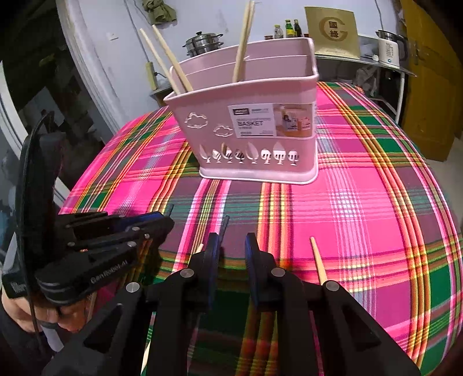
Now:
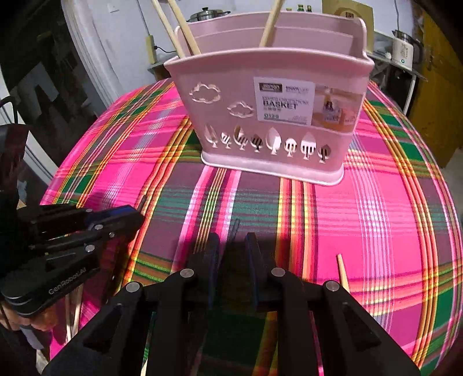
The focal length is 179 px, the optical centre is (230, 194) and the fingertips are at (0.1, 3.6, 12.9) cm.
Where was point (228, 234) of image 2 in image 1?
[220, 228]
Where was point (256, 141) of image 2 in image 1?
[239, 154]
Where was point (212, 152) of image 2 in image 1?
[207, 167]
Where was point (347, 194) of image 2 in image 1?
[319, 189]
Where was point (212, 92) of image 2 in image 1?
[200, 119]
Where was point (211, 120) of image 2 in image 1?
[203, 141]
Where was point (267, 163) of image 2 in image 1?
[251, 171]
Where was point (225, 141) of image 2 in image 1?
[216, 157]
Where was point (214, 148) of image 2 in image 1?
[208, 163]
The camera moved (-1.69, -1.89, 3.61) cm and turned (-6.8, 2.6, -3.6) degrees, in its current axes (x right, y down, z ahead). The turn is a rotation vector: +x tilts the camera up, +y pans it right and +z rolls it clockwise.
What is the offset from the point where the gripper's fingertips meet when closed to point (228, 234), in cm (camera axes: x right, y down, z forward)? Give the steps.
In image 1: (220, 228)
Lens distortion: small
With the camera's turn undone = (220, 228) rotated by (6.8, -2.6, 3.6) degrees = (211, 206)
Shift in y = 206 - 234 = -28 px
Pixels from centre = 206 - 194 = 12 px
Depth = (focal length × move down - pixels from centre × move ahead) / shift = (179 × (-1.89) - 12 × 3.61) / (-28) = (-338.31 - 43.32) / (-28) = -381.63 / (-28) = 13.6 cm
Right of the camera = (x - centre x) × depth / focal length = (228 - 230) × 13.6 / 179 = -0.2 cm
Down from the camera = (y - centre y) × depth / focal length = (234 - 194) × 13.6 / 179 = 3.0 cm
Offset = (right, down, depth) - fingertips = (-0.2, 3.0, 13.6) - (0.1, 3.6, 12.9) = (-0.3, -0.6, 0.7) cm
Between the fingers? maybe
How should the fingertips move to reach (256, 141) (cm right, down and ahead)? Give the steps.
In image 1: (239, 154)
Lens distortion: small
With the camera's turn undone = (239, 154) rotated by (6.8, -2.6, 3.6) degrees = (234, 131)
Shift in x = 234 - 256 = -22 px
Pixels from centre = 234 - 230 = 4 px
Depth = (focal length × move right - pixels from centre × move ahead) / shift = (179 × (-1.69) - 4 × 3.61) / (-22) = (-302.51 - 14.44) / (-22) = -316.95 / (-22) = 14.4 cm
Right of the camera ≈ 2.2 cm
Down from the camera ≈ -4.4 cm
Offset = (right, down, depth) - fingertips = (2.2, -4.4, 14.4) - (0.1, 3.6, 12.9) = (2.1, -8.0, 1.5) cm
Between the fingers? no
